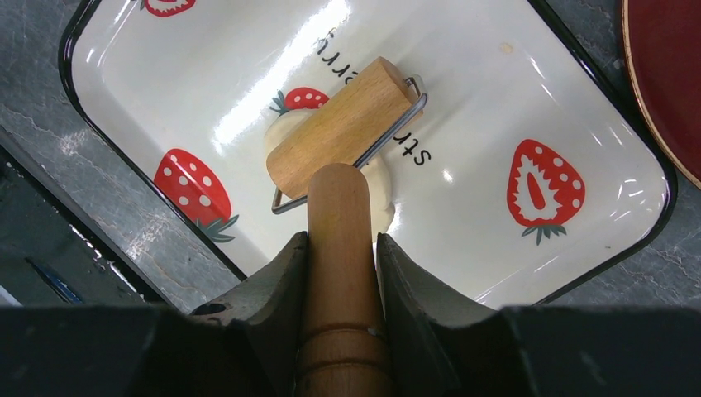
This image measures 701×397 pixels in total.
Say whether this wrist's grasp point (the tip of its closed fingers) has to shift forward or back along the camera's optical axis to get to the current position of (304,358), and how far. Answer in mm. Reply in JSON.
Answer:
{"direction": "back", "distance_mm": 53}

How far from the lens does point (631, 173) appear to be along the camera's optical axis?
0.216 m

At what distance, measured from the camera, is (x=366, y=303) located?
0.113 m

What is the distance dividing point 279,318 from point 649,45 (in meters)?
0.242

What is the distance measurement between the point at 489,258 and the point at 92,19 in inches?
12.79

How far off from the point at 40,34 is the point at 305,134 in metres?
0.233

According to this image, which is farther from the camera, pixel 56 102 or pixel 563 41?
pixel 56 102

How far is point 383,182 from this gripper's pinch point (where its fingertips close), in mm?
101

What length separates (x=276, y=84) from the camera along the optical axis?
9.45 inches

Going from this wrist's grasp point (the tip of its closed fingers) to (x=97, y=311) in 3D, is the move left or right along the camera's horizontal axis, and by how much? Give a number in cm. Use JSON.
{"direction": "left", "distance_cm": 2.3}

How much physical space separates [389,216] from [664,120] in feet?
0.539

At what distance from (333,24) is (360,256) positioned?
0.531 ft

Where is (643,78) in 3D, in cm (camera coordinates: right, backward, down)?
(15.6, -18.7, -6.4)

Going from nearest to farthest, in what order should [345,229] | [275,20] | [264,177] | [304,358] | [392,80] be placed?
[304,358]
[345,229]
[392,80]
[275,20]
[264,177]

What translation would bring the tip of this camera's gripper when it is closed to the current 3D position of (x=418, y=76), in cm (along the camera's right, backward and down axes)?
(4.5, -7.2, -9.4)

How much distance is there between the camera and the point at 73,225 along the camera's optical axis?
311 millimetres

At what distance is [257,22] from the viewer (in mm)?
230

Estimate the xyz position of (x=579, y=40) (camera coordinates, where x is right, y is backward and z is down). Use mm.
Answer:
(132, -202, -91)

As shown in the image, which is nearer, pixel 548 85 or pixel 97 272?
pixel 548 85

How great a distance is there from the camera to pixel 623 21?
0.180 m

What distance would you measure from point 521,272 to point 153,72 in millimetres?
297

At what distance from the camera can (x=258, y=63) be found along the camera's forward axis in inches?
9.37

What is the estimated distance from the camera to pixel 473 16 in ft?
0.682

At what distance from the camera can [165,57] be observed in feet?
0.822

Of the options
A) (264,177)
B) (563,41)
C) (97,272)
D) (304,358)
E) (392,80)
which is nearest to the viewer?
(304,358)

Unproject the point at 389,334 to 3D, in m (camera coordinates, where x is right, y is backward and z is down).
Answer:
(0.010, -0.087, 0.033)
